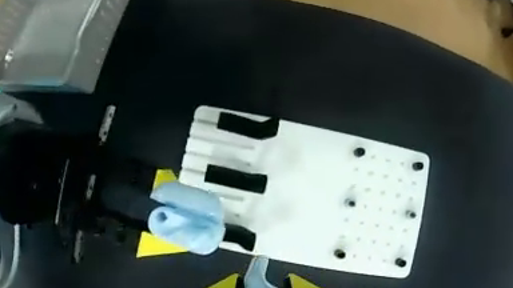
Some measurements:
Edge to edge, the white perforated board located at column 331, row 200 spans 15.5 centimetres.
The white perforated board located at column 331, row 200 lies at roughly 31.8 centimetres from the camera.
